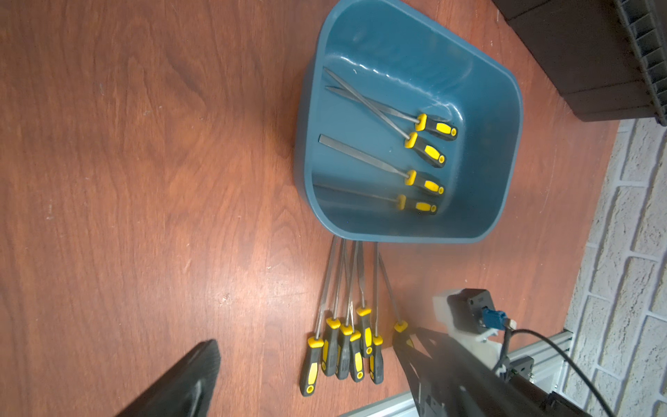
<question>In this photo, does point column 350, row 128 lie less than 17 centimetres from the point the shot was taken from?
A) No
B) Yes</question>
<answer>A</answer>
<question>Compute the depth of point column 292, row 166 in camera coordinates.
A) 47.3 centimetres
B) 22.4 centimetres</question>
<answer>B</answer>
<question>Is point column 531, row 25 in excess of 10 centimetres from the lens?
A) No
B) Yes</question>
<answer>B</answer>
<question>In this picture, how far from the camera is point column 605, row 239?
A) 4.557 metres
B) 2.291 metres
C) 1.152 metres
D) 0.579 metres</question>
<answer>D</answer>
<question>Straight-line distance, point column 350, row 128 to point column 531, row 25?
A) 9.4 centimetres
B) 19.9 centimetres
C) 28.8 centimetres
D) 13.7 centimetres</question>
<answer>C</answer>
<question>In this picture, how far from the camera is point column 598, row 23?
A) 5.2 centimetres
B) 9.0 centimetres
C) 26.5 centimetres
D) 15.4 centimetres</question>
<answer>C</answer>
